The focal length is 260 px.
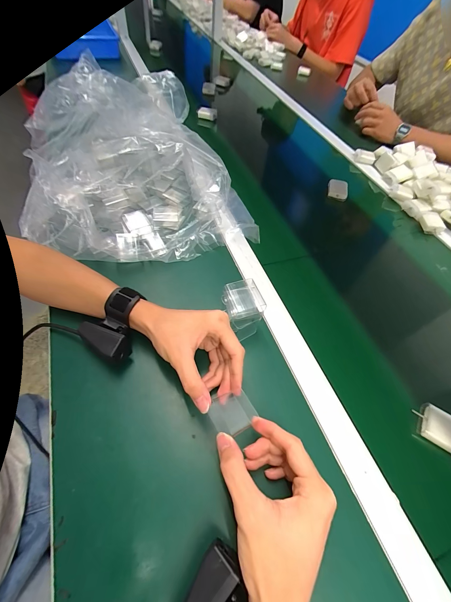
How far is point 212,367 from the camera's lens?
33.8 cm

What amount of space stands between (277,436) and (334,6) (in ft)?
5.557

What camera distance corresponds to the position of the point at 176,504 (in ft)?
0.863

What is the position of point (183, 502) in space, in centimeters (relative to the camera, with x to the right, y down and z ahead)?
(-4.3, 20.6, 26.4)

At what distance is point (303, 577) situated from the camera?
19.4cm

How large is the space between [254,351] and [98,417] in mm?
215

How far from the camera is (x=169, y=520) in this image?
10.08 inches

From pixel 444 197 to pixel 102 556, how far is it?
0.842m

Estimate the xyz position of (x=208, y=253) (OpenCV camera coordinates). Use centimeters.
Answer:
(-3.1, -8.5, 46.5)

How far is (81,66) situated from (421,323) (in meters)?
1.927

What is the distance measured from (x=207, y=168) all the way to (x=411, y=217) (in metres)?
0.465

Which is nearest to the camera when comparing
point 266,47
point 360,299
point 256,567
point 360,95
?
point 256,567

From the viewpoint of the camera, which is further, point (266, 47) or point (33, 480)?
point (266, 47)

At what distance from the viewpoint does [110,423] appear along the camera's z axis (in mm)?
301

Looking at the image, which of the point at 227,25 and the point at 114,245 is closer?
the point at 114,245

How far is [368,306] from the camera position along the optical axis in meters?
1.786

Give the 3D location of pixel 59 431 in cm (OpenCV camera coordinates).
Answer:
(-19.0, 14.9, 29.5)

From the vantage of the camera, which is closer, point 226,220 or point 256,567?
point 256,567

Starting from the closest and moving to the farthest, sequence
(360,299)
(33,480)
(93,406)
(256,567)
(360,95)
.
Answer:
(256,567) → (93,406) → (33,480) → (360,95) → (360,299)

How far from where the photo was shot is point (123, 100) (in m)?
0.502

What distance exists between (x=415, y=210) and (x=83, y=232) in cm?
67.3

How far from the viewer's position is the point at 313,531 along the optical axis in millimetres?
204

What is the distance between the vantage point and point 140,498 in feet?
0.868
